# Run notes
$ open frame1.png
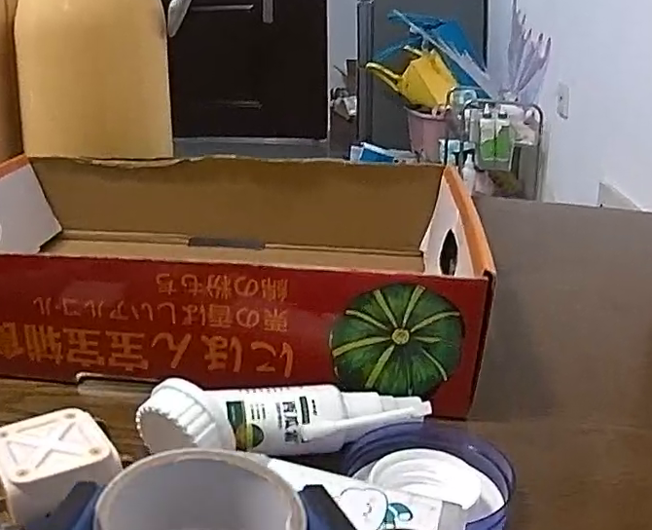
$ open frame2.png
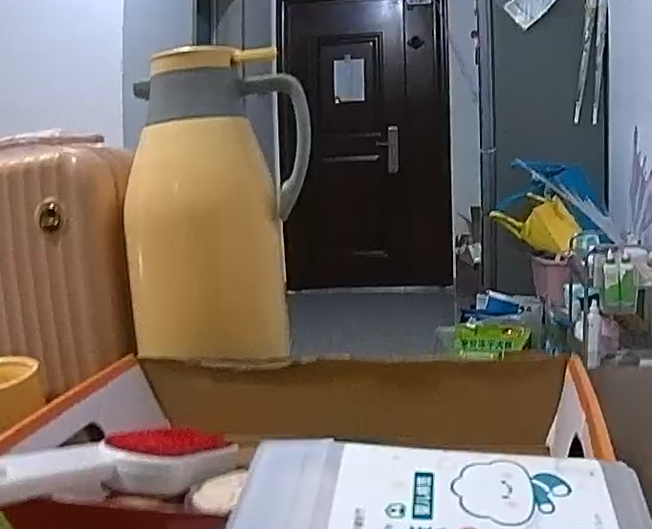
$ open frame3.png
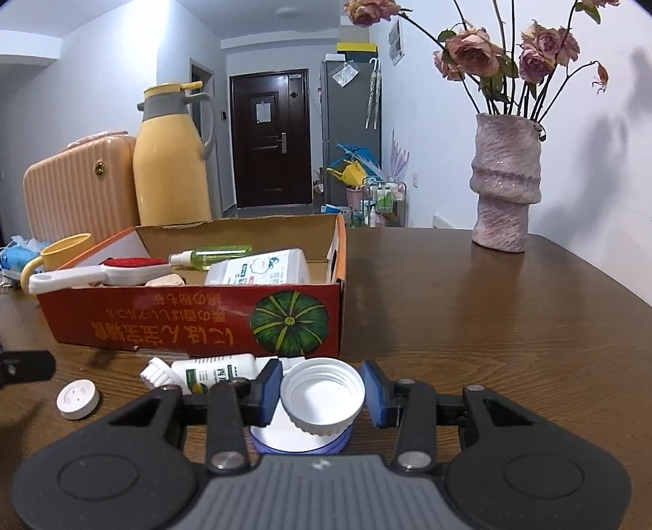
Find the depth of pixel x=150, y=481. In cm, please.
4.1 cm
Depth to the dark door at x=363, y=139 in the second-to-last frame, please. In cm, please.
482.8 cm
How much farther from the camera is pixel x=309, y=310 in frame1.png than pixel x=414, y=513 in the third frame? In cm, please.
27.7 cm
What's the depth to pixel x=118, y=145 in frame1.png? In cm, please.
61.2 cm
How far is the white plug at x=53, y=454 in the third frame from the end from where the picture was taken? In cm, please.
23.6 cm
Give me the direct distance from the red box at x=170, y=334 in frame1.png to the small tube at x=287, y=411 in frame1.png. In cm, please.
7.5 cm
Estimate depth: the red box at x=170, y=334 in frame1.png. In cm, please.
32.6 cm
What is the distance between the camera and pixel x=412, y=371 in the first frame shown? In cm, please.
32.2 cm
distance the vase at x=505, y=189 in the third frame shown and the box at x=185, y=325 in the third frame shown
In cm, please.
50.0 cm
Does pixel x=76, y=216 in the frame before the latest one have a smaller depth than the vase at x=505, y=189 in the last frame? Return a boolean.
False
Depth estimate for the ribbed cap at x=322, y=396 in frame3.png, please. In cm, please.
13.3 cm
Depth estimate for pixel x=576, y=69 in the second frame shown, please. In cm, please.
291.2 cm
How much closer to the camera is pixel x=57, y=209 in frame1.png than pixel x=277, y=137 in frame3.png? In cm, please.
383.3 cm
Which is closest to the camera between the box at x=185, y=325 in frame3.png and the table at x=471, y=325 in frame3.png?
The box
